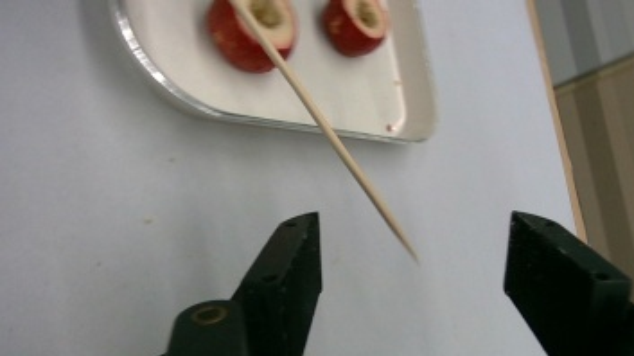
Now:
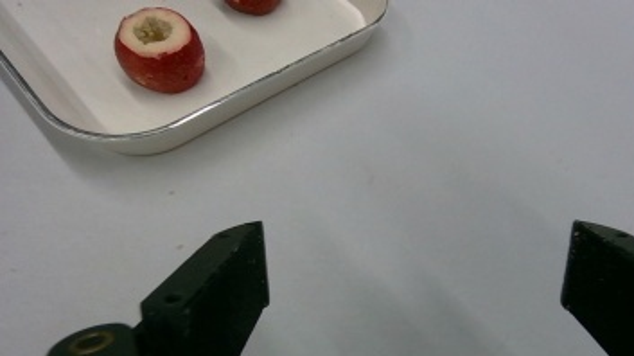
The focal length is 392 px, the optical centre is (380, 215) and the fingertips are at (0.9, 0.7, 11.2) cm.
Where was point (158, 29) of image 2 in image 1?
[263, 8]
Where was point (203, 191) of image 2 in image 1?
[200, 178]
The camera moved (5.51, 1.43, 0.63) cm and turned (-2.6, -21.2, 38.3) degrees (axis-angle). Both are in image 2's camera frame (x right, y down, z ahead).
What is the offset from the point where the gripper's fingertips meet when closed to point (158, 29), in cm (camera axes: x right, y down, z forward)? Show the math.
Same point in image 1: (263, 8)
Lens distortion: small
Without the rotation = (263, 8) rotated by (2.6, 21.2, -38.3) degrees = (300, 71)
Parallax in x = 300 - 158 = 142 px
Pixels from centre = 300 - 380 = -80 px
Depth = (focal length * move right - pixels from centre * move ahead) / parallax = (392 * 5.51 - (-80) * 0.63) / 142 = (2159.92 - (-50.4)) / 142 = 2210.32 / 142 = 15.6 cm
Right of the camera = (x - centre x) * depth / focal length = (158 - 380) * 15.6 / 392 = -8.8 cm
Down from the camera = (y - centre y) * depth / focal length = (29 - 215) * 15.6 / 392 = -7.4 cm
Offset = (right, down, depth) - fingertips = (-8.8, -7.4, 15.6) - (0.9, 0.7, 11.2) = (-9.7, -8.1, 4.4) cm
Between the fingers? no
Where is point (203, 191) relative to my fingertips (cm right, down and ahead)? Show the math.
Same point in image 1: (200, 178)
Lens distortion: small
Without the rotation = (200, 178) rotated by (2.6, 21.2, -38.3) degrees = (355, 230)
Parallax in x = 355 - 203 = 152 px
Pixels from centre = 355 - 380 = -25 px
Depth = (focal length * move right - pixels from centre * move ahead) / parallax = (392 * 5.51 - (-25) * 0.63) / 152 = (2159.92 - (-15.75)) / 152 = 2175.67 / 152 = 14.3 cm
Right of the camera = (x - centre x) * depth / focal length = (203 - 380) * 14.3 / 392 = -6.5 cm
Down from the camera = (y - centre y) * depth / focal length = (191 - 215) * 14.3 / 392 = -0.9 cm
Offset = (right, down, depth) - fingertips = (-6.5, -0.9, 14.3) - (0.9, 0.7, 11.2) = (-7.4, -1.6, 3.1) cm
Between the fingers? no
